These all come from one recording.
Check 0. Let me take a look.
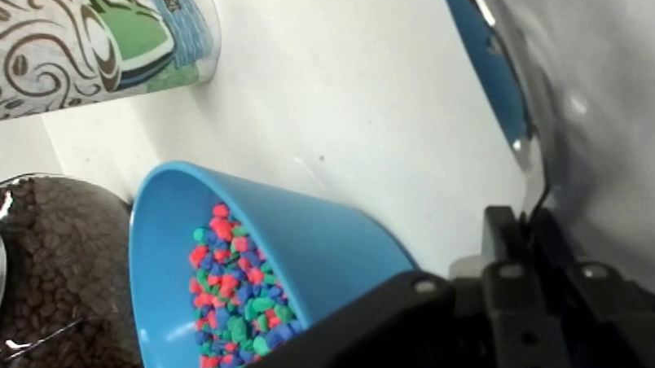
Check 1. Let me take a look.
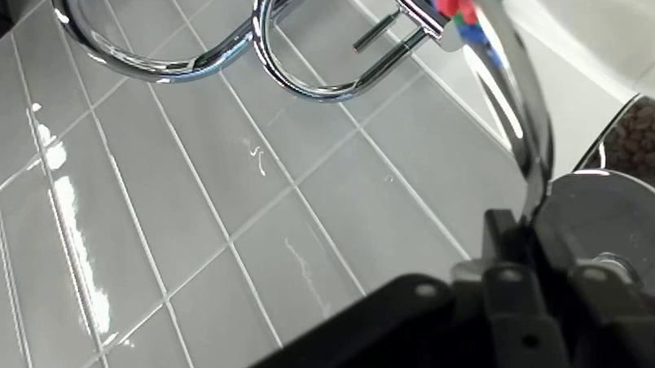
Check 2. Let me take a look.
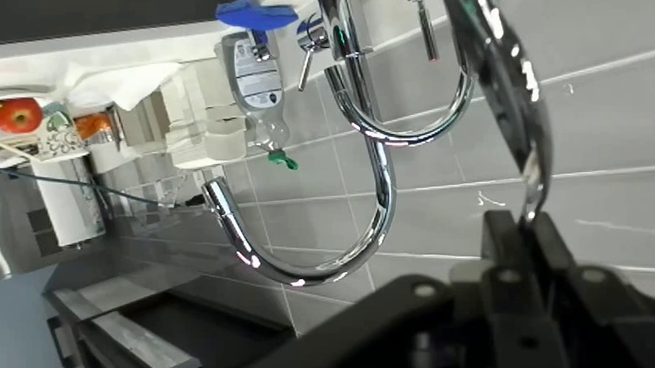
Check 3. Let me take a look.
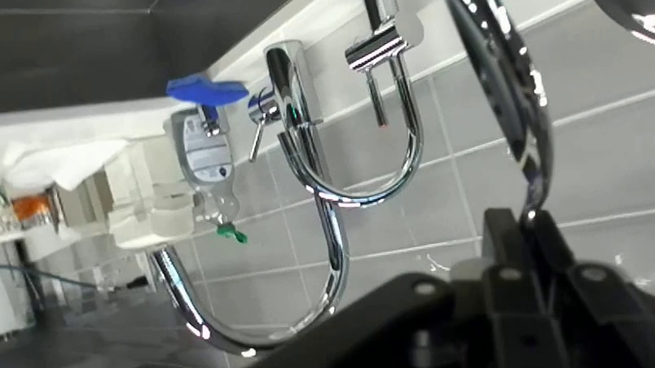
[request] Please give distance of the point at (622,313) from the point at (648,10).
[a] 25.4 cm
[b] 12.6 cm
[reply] a
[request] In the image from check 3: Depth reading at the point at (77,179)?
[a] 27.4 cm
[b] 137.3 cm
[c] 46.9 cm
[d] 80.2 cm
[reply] b
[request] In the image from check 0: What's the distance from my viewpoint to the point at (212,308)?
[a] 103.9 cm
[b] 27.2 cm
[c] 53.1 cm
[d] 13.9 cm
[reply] b
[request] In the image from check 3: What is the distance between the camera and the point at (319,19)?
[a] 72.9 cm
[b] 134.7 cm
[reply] a
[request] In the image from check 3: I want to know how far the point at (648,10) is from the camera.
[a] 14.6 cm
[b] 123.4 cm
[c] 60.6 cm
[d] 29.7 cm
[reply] d
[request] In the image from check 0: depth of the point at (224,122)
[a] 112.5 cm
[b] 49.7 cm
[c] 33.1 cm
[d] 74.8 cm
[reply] c
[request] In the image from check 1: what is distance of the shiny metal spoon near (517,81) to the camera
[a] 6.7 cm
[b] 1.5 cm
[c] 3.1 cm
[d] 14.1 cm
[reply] d
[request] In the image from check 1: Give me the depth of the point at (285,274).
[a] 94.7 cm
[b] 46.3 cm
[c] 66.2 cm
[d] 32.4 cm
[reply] c
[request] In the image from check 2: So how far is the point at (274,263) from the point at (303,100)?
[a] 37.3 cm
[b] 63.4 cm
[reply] a
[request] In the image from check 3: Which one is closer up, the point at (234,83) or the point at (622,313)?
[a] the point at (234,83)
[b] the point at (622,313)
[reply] b
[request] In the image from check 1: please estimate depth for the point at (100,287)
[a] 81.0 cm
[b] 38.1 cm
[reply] a
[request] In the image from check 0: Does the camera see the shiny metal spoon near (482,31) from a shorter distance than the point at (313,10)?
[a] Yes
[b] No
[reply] a
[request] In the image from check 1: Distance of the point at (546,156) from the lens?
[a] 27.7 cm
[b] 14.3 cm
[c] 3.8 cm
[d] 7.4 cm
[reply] b
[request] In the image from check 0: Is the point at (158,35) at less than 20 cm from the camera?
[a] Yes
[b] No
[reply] b
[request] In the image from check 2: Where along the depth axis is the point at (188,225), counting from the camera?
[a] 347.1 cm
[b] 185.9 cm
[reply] b
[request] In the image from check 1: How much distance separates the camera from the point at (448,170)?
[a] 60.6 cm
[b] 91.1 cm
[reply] a
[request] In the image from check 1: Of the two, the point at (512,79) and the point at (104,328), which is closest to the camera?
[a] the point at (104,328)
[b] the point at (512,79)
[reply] b
